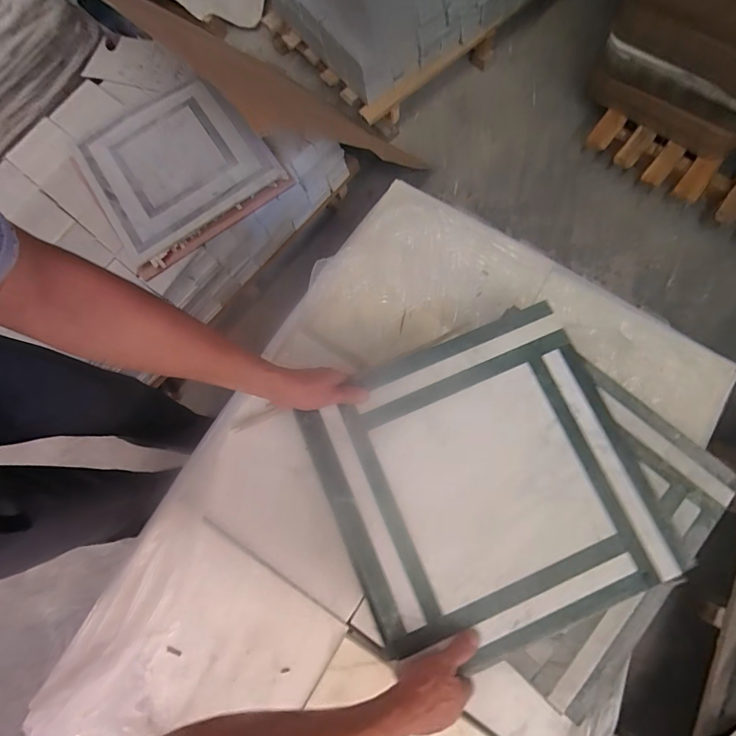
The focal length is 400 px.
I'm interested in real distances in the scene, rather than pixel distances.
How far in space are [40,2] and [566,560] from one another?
1.827 meters

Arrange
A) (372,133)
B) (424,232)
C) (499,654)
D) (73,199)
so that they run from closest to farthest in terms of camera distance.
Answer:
(499,654) → (424,232) → (73,199) → (372,133)

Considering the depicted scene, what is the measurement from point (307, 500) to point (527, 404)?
1.188ft

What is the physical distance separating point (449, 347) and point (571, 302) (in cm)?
25.9

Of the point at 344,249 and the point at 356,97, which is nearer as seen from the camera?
the point at 344,249

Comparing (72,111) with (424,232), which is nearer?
(424,232)

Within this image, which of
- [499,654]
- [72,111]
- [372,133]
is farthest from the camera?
[372,133]

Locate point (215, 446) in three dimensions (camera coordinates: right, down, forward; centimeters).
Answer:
(-24.2, 12.5, 62.9)

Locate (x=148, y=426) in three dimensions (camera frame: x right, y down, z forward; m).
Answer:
(-0.425, 0.114, 0.768)

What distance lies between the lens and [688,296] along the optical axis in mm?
1123

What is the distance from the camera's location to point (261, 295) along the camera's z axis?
132.9 cm

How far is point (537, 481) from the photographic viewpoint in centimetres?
53.2

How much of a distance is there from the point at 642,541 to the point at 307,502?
46.5cm

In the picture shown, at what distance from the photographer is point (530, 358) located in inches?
22.65

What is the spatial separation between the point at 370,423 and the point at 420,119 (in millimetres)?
1213

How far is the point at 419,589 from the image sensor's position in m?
0.511

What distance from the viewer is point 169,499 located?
60.8 cm

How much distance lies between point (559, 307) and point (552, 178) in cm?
80.3

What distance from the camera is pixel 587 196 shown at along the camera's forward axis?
4.026ft

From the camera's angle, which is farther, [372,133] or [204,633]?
[372,133]

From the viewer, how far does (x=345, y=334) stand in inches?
26.79

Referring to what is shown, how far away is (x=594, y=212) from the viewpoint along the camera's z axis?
3.952 feet

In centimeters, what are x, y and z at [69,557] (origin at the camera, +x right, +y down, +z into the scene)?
(-93.9, 59.5, 124.5)
